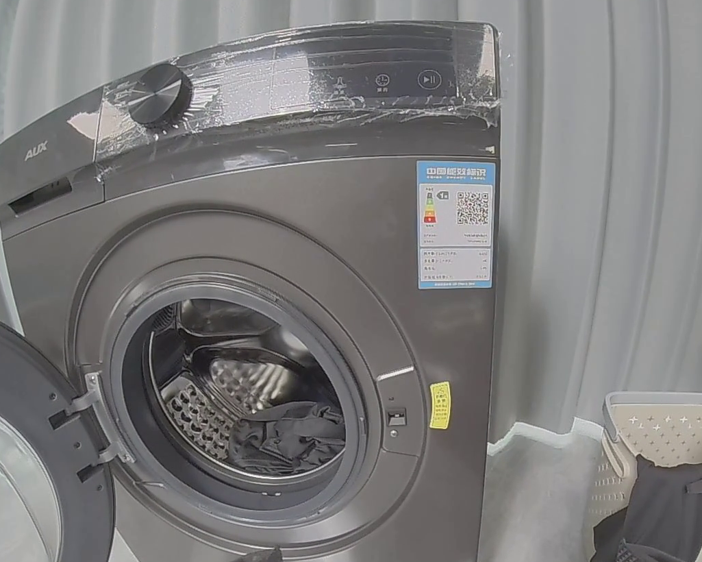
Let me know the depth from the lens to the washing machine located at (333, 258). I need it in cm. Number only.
32.7
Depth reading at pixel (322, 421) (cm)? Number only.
50.4
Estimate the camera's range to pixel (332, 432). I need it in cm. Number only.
50.0
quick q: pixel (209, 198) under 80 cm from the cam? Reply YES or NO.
YES
